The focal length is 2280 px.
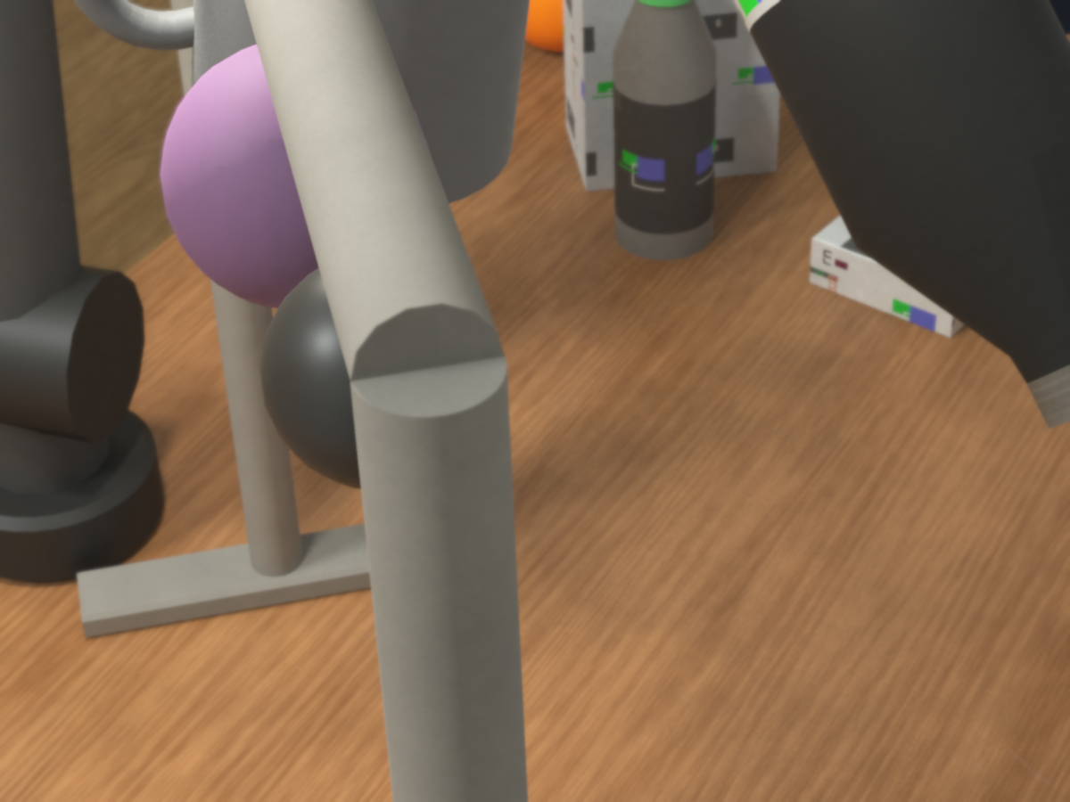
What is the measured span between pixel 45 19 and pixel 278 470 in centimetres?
19.2

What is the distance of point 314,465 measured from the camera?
37.3cm

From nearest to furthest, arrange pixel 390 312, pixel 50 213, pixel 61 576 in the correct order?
pixel 390 312 → pixel 50 213 → pixel 61 576

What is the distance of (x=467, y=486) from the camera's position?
304mm

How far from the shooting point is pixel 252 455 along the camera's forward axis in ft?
2.88

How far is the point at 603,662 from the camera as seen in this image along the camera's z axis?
888 mm

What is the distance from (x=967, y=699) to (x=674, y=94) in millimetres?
331

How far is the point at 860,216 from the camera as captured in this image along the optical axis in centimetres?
71.0

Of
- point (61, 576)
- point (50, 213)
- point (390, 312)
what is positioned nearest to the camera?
point (390, 312)

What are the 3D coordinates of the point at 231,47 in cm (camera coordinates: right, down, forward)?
(-7.4, -8.6, 55.4)

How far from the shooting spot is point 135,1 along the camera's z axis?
1636 millimetres

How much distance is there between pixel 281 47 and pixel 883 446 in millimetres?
660

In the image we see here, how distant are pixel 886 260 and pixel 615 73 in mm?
372

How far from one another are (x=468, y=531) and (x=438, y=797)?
5.2cm

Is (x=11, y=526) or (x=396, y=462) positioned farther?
(x=11, y=526)

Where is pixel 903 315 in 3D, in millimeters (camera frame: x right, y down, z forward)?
(172, -40, 1061)

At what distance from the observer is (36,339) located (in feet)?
2.87

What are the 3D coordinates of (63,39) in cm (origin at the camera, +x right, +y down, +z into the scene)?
(-32.6, -25.0, 157.8)

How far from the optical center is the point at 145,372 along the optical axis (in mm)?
1049

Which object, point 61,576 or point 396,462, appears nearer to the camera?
point 396,462

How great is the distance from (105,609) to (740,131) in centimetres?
42.9

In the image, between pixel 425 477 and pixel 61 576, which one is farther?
pixel 61 576

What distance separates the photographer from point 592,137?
1140mm
